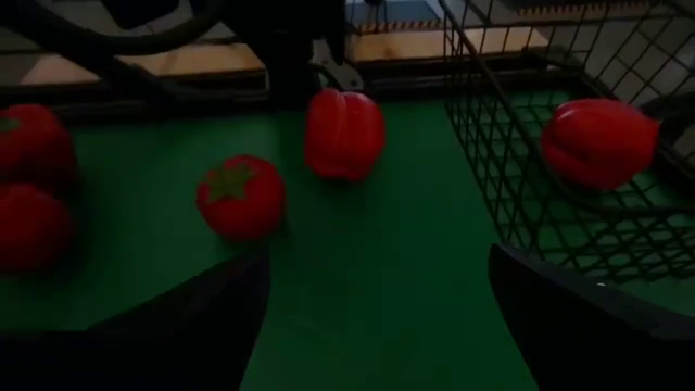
Distance from the fingertips to the round red tomato at x=37, y=228: 10.7 inches.
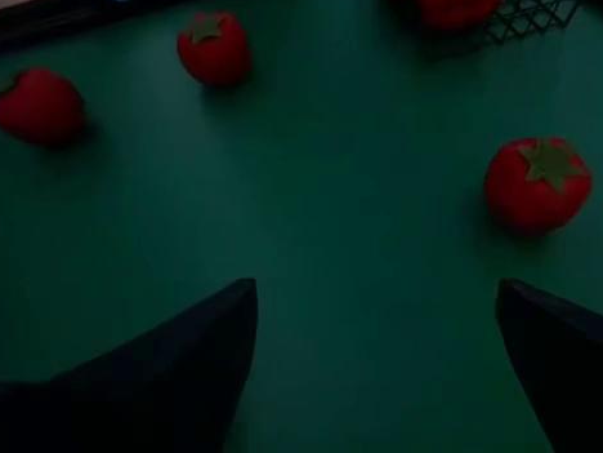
Distance from the fingertips to the round red tomato at x=39, y=106: 15.1 inches.
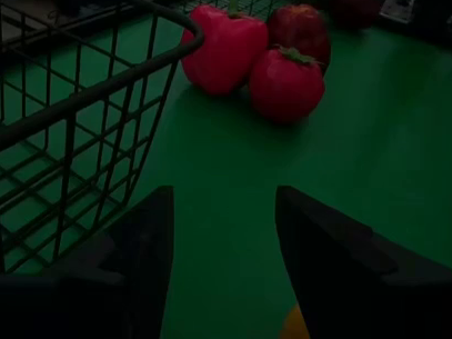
Distance from the fingertips to the red pepper at x=219, y=66: 9.1 inches.
